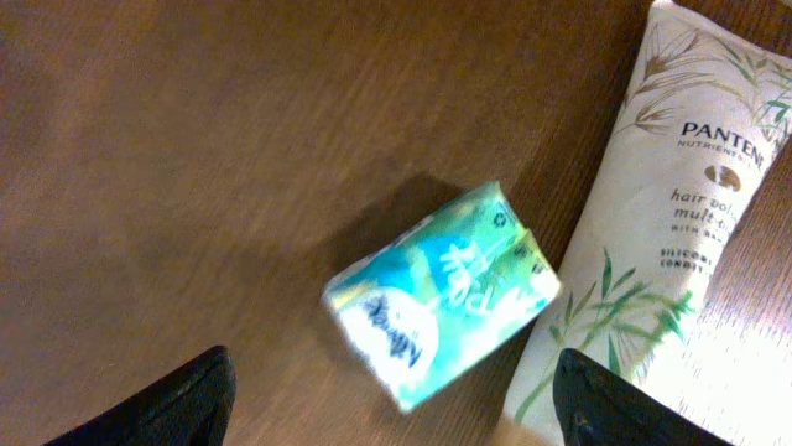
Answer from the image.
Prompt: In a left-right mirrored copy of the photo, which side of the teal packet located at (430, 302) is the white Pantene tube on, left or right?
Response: Left.

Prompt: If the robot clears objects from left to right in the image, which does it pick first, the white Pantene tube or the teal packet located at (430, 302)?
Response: The teal packet.

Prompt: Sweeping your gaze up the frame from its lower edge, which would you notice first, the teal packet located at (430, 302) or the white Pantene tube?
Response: The teal packet.

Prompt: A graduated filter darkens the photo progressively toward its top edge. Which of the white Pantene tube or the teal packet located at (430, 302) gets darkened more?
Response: The white Pantene tube.

